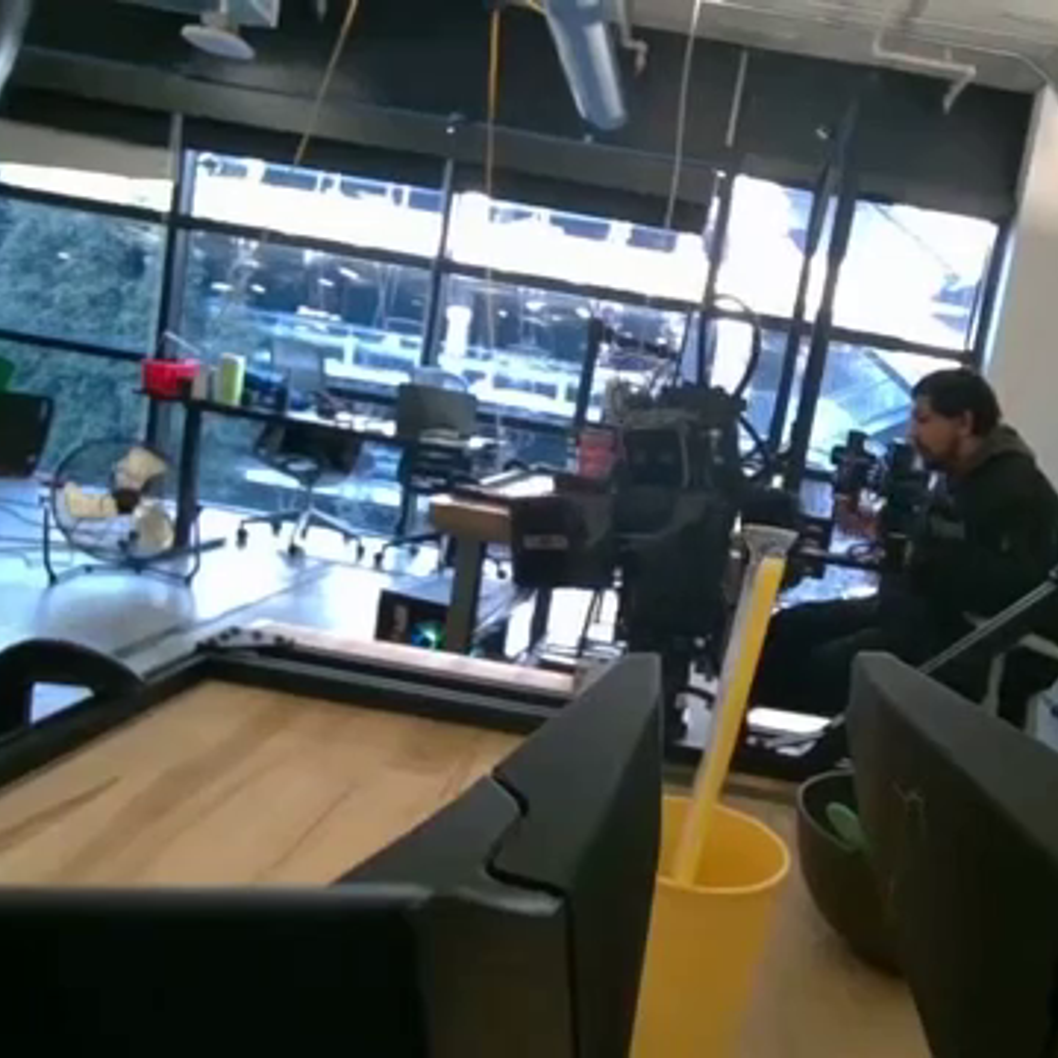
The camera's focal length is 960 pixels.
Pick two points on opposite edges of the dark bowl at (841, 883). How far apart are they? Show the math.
True span ≈ 10.5 cm
Opposite edges: (816, 776), (858, 956)
Span in pixels = √((858 − 816)² + (956 − 776)²) = 185 px
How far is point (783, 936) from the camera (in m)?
0.54
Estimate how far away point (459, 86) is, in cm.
462.8
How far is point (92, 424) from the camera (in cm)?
472.9
